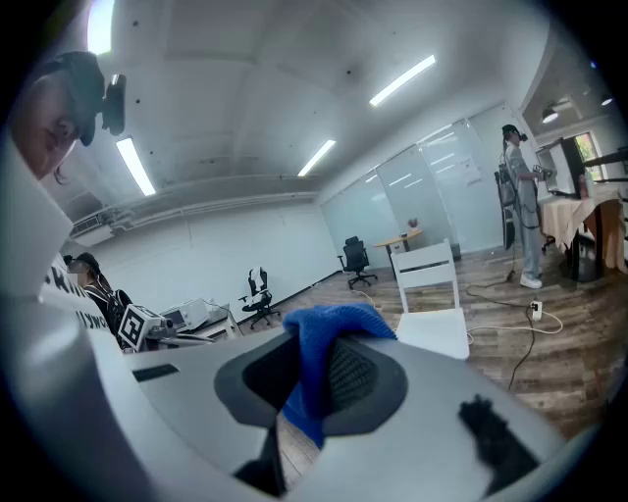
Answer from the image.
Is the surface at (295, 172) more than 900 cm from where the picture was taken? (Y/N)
N

